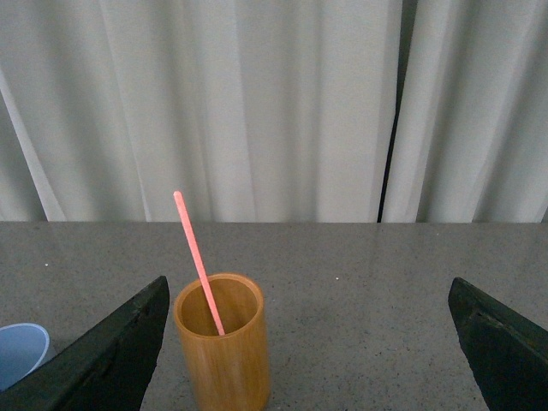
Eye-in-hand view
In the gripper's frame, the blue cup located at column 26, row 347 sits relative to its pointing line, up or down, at 192 millimetres down.
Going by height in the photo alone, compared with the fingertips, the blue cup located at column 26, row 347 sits lower.
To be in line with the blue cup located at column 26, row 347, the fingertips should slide 234 millimetres left.
